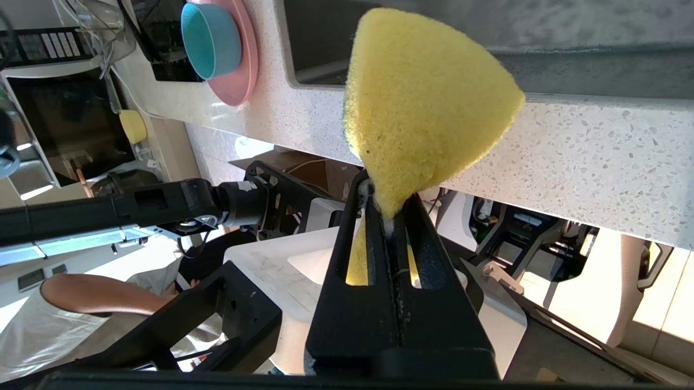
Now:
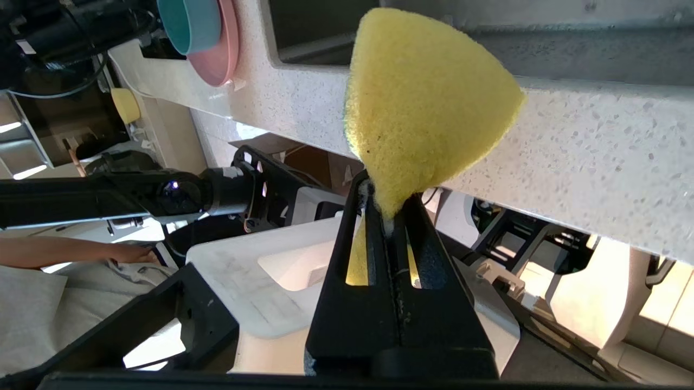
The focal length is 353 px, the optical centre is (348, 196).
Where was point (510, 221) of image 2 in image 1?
[507, 231]
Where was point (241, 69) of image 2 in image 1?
[259, 90]
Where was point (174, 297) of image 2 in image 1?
[216, 293]
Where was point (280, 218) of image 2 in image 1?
[292, 228]
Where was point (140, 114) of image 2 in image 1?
[146, 134]
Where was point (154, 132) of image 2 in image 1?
[161, 152]
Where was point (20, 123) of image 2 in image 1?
[30, 144]
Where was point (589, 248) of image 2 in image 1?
[582, 255]
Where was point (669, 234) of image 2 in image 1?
[650, 219]
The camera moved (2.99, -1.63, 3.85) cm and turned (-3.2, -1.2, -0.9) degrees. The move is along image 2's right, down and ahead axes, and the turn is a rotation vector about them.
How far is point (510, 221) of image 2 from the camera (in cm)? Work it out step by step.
Same point in image 1: (507, 231)
Lens distortion: small
Corrected for the turn = (507, 231) rotated by (3.2, 1.2, 0.9) degrees = (515, 214)
Parallax in y = 214 - 221 = -7 px, too small to triangulate
Estimated depth ≈ 95.4 cm
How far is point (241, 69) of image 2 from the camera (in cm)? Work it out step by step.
Same point in image 1: (259, 90)
Lens distortion: small
Corrected for the turn = (259, 90) rotated by (3.2, 1.2, 0.9) degrees = (267, 67)
Parallax in x = 267 - 241 = 26 px
Pixels from centre = 267 - 348 = -81 px
Depth = (focal length × move right - pixels from centre × move ahead) / parallax = (353 × 2.99 - (-81) × 3.85) / 26 = (1055.47 - (-311.85)) / 26 = 1367.32 / 26 = 52.6 cm
